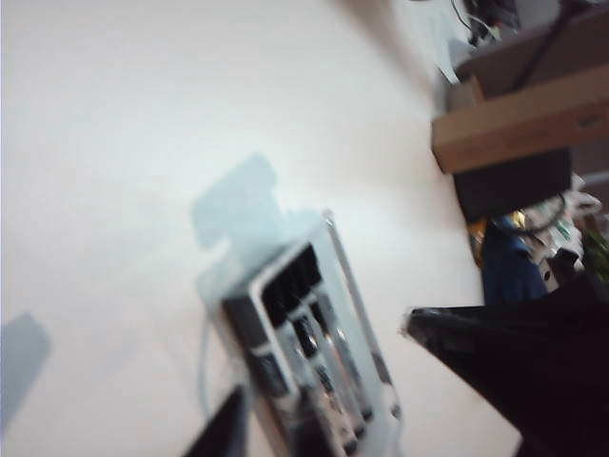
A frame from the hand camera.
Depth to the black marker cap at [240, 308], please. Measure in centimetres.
22.3 cm

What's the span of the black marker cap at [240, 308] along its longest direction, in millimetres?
28 mm

